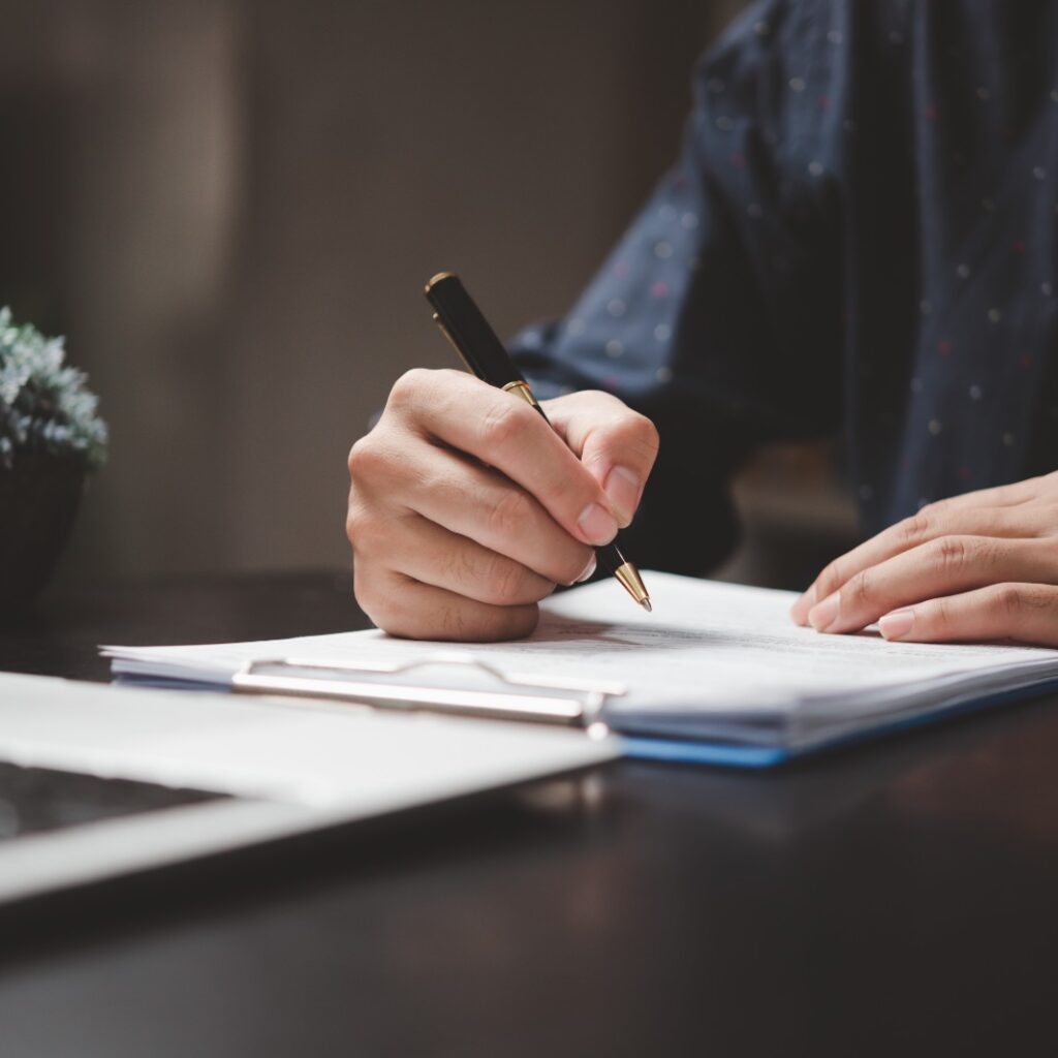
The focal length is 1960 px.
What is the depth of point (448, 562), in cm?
56.5
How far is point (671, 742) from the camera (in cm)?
45.5
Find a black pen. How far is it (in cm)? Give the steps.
Location: (509, 380)
Endpoints: (436, 275), (649, 612)
Apparent size = sqrt((649 - 436)^2 + (612 - 275)^2) = 399 px
Physical size: about 12.5 cm
Depth = focal length * physical size / apparent size = 1960 * 12.5 / 399 = 61.4 cm
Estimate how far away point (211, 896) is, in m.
0.38
